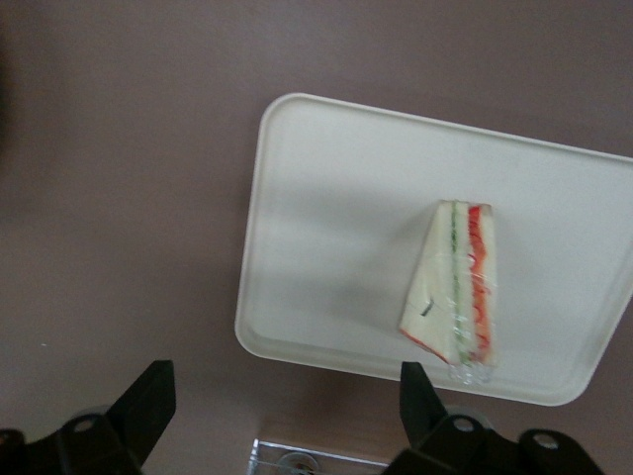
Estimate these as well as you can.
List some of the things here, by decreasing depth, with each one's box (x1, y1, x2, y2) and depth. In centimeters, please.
1. white tray: [235, 94, 633, 406], 36.3 cm
2. wrapped sandwich: [400, 201, 497, 383], 30.9 cm

